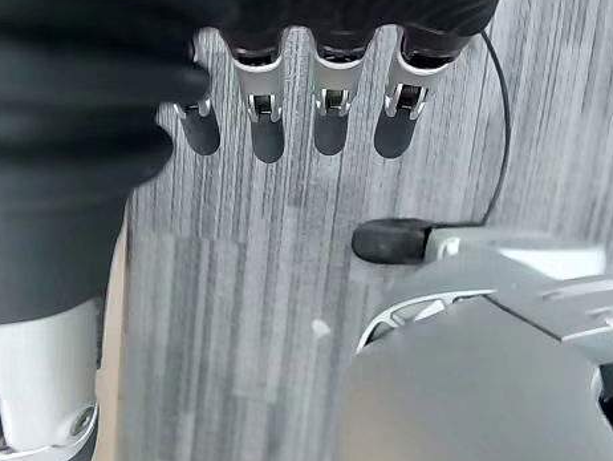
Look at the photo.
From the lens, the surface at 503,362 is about 15 cm away.
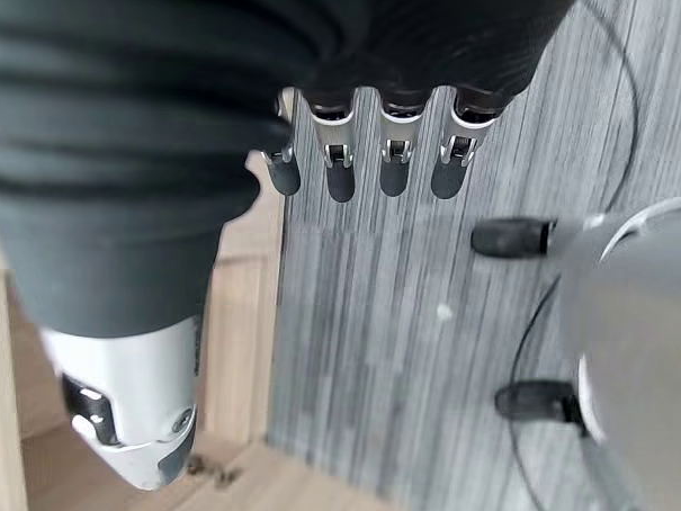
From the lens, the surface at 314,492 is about 67 cm away.
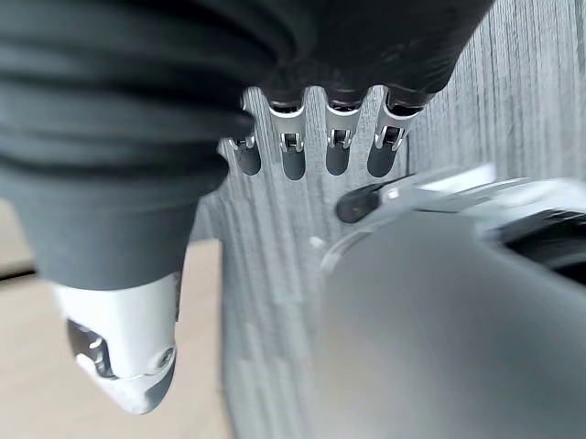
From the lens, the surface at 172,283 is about 7 cm away.
